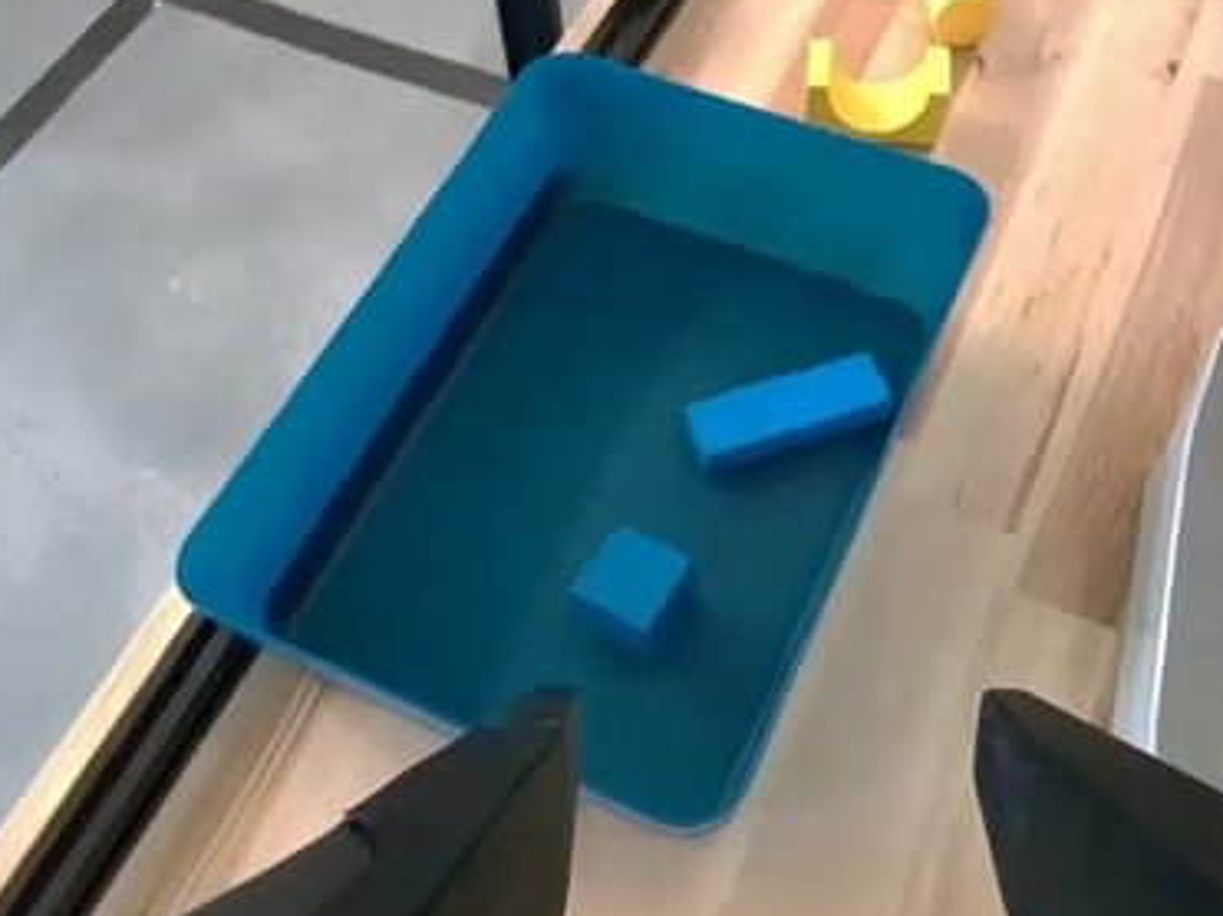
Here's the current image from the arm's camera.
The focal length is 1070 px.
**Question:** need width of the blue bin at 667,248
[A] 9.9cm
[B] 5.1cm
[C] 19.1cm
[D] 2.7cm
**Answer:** C

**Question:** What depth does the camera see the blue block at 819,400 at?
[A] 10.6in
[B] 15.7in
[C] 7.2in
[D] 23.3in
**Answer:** B

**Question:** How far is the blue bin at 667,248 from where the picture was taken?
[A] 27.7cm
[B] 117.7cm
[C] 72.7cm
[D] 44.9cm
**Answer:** D

